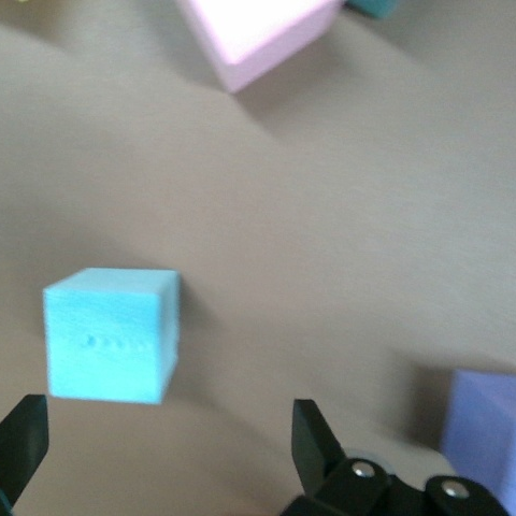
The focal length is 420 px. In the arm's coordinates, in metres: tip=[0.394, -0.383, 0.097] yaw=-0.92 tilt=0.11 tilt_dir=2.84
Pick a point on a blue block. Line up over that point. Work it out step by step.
Blue block: pixel (111, 317)
Where the gripper would land: (195, 334)
Error right in the image ~ -0.035 m
Error up in the image ~ 0.028 m
Image right, in the arm's axes = (cos(yaw), sin(yaw)) = (cos(-0.92), sin(-0.92)) = (0.606, -0.796)
Image up, in the arm's axes = (-sin(yaw), cos(yaw)) = (0.796, 0.606)
Move = error right * image right + error up * image up = -0.035 * (0.606, -0.796) + 0.028 * (0.796, 0.606) = (0.001, 0.045) m
Goal = tip + move = (0.394, -0.383) + (0.001, 0.045) = (0.395, -0.338) m
Length of the move = sqrt(0.001**2 + 0.045**2) = 0.045 m
Already lined up (within 0.02 m)? 0.045 >= 0.02, so no
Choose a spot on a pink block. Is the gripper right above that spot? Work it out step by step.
Pink block: pixel (247, 37)
Where the gripper would land: (195, 334)
Error right in the image ~ 0.032 m
Error up in the image ~ 0.156 m
Image right, in the arm's axes = (cos(yaw), sin(yaw)) = (cos(-0.92), sin(-0.92)) = (0.606, -0.796)
Image up, in the arm's axes = (-sin(yaw), cos(yaw)) = (0.796, 0.606)
Move = error right * image right + error up * image up = 0.032 * (0.606, -0.796) + 0.156 * (0.796, 0.606) = (0.144, 0.069) m
Goal = tip + move = (0.394, -0.383) + (0.144, 0.069) = (0.538, -0.314) m
Length of the move = sqrt(0.144**2 + 0.069**2) = 0.160 m
Lined up (within 0.02 m)? 0.160 >= 0.02, so no
